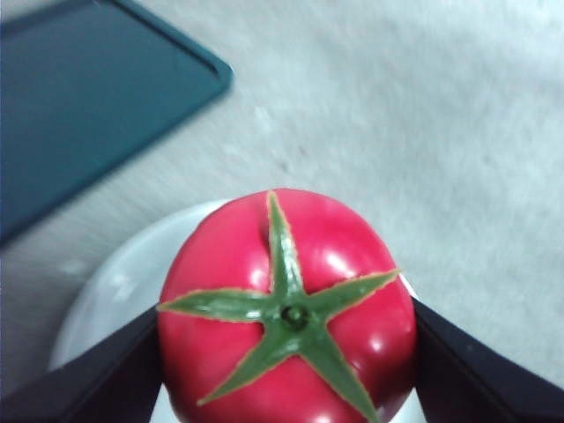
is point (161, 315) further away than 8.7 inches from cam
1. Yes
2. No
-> 2
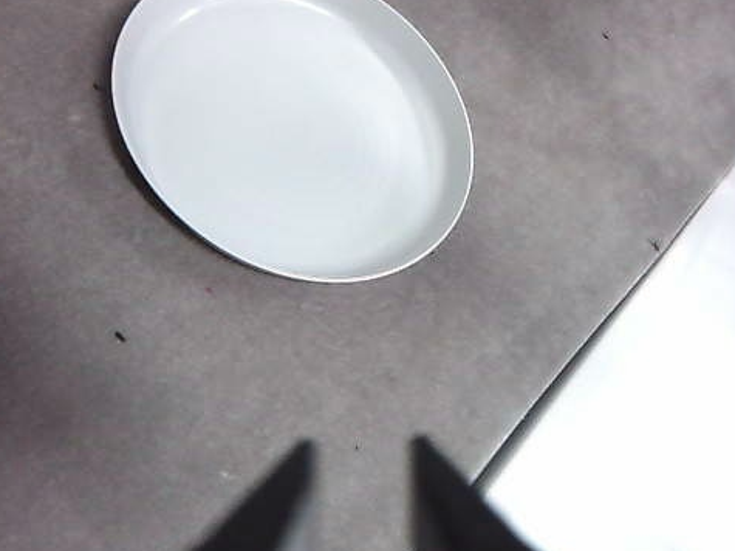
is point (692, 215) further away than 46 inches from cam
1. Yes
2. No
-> 2
